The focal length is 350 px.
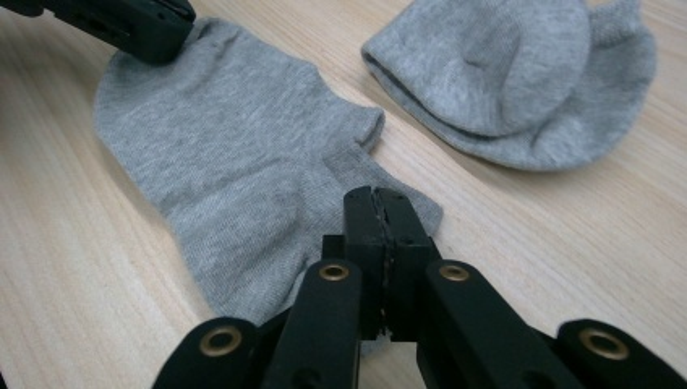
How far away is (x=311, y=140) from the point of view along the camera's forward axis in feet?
0.38

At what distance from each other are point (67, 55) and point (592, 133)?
0.22 metres

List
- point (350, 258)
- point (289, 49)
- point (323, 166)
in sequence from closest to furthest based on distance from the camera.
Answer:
point (350, 258), point (323, 166), point (289, 49)

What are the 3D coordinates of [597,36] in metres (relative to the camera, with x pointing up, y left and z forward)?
(0.053, -0.086, 0.118)

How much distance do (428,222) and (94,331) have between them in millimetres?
108

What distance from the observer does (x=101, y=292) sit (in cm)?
11.2

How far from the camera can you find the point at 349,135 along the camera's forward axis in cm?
11.1

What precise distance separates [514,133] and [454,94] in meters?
0.03

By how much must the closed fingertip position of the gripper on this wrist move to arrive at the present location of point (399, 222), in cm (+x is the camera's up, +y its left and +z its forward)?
(0.0, -0.4, -3.3)

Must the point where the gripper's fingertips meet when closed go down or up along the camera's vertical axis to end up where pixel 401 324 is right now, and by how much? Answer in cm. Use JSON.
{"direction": "down", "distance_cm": 2.1}

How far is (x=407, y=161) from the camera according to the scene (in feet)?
0.42

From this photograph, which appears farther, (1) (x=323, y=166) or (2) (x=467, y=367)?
(1) (x=323, y=166)

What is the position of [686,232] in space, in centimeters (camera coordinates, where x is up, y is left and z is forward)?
(-1.2, -11.0, 11.2)

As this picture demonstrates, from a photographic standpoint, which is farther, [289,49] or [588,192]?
[289,49]

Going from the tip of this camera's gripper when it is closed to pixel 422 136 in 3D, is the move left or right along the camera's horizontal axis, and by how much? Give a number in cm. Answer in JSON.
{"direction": "right", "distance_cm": 2.1}

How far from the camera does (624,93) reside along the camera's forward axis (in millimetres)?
112

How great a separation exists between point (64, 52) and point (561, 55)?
20.5 cm

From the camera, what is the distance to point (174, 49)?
13.9cm

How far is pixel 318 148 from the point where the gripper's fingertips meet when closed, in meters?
0.03

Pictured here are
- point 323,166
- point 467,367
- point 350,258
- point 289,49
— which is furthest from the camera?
point 289,49

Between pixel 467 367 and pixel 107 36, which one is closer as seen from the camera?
pixel 467 367

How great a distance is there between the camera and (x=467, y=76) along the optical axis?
0.430ft

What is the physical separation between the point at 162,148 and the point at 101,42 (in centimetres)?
9.6

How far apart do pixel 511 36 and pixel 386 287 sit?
3.67 inches

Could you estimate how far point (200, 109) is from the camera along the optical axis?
124 mm

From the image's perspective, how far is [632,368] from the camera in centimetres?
5.0

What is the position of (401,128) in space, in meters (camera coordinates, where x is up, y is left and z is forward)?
(0.025, -0.022, 0.135)
